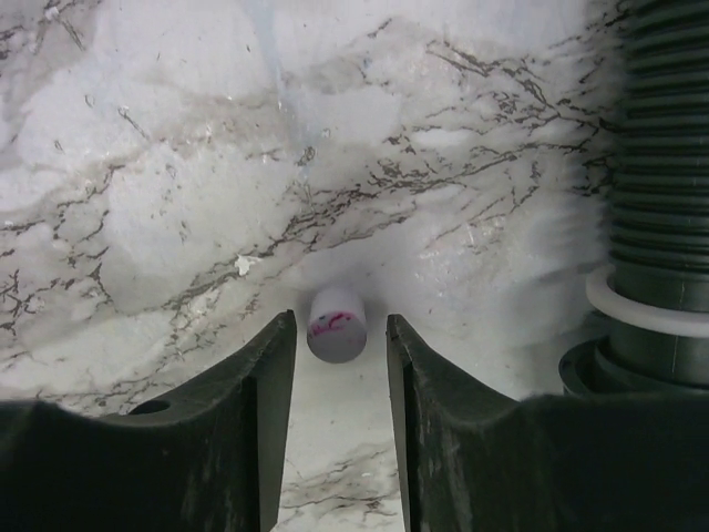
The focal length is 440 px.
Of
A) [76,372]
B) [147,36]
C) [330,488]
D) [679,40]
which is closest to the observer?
[679,40]

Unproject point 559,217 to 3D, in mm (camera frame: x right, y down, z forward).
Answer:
(71, -18, 151)

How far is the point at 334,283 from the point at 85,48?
0.350ft

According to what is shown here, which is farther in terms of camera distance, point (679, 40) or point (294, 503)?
point (294, 503)

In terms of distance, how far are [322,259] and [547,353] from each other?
3.74 inches

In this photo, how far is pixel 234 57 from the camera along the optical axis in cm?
13.2

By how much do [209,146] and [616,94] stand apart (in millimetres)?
132

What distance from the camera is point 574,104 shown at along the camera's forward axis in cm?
13.8

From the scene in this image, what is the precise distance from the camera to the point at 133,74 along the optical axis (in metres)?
0.133

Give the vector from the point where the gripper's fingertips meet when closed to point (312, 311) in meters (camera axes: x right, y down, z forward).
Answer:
(-0.009, -0.005, -0.002)

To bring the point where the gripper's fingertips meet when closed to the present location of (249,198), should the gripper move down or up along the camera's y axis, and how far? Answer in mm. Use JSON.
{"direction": "up", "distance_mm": 43}

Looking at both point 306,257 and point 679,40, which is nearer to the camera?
point 679,40

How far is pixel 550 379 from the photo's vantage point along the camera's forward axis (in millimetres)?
173

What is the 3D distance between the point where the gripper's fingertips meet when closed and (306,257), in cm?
2.7

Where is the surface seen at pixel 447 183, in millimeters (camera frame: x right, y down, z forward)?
(30, -29, 146)

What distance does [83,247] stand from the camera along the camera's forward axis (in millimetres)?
151

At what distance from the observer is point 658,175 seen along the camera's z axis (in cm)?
11.2

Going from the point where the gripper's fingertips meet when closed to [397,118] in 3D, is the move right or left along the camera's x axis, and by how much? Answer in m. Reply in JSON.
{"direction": "right", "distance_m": 0.018}

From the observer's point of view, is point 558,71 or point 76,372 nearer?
point 558,71

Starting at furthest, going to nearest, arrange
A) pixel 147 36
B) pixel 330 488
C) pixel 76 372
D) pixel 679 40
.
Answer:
pixel 330 488
pixel 76 372
pixel 147 36
pixel 679 40

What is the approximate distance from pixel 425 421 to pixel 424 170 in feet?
0.327

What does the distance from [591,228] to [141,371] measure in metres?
0.176

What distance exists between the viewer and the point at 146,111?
136 millimetres

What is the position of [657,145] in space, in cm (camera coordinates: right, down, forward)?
(7.8, -3.2, 11.1)

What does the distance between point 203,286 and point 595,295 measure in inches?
5.18

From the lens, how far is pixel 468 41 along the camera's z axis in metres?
0.131

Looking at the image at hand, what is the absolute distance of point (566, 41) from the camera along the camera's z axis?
0.132m
